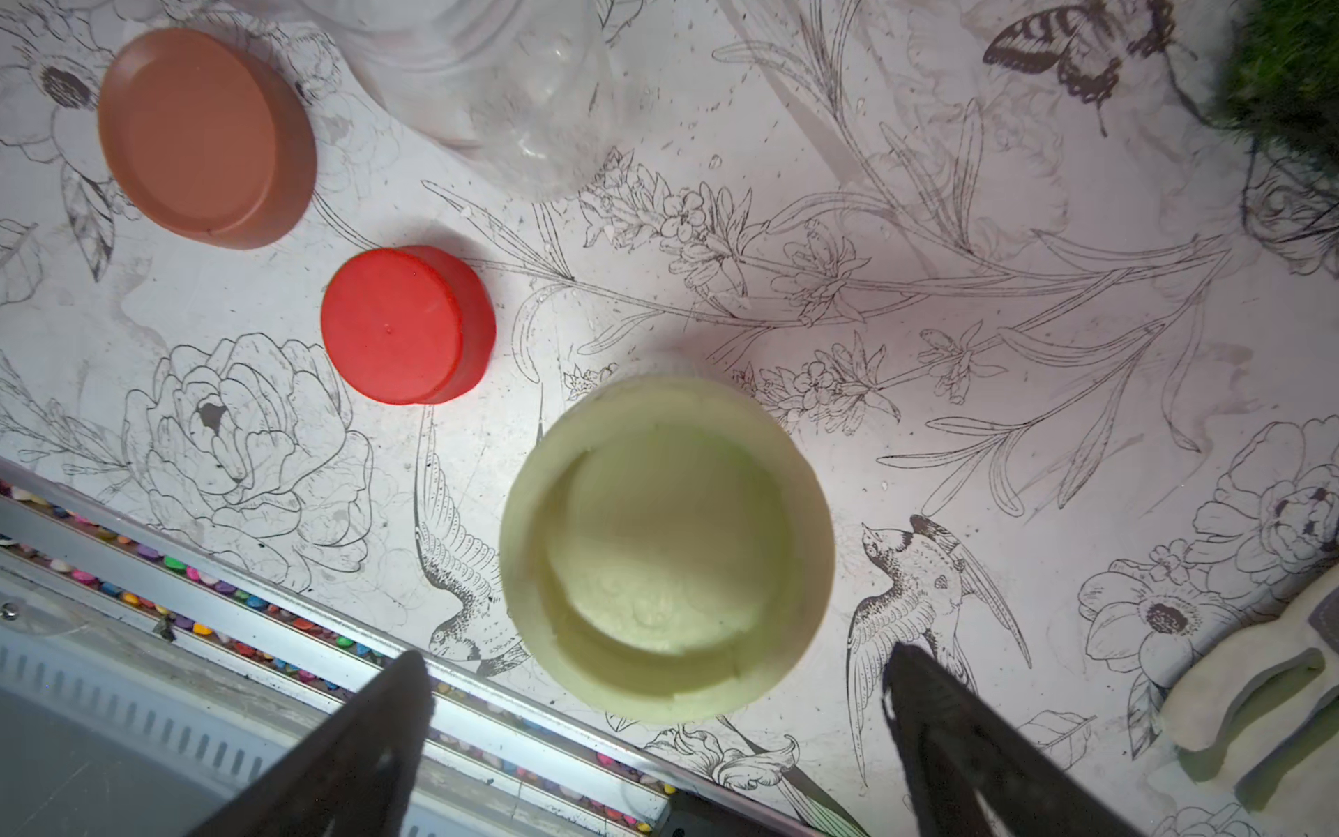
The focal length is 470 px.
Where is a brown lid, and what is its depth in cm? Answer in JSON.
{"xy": [202, 120], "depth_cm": 20.7}
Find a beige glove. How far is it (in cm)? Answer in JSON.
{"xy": [1206, 725], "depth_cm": 25.6}
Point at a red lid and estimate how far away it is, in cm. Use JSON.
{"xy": [406, 312], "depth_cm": 20.7}
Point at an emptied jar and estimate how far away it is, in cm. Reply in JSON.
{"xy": [490, 74], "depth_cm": 12.2}
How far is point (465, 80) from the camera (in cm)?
12.0
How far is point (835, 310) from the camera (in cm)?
23.2
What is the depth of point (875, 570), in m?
0.254
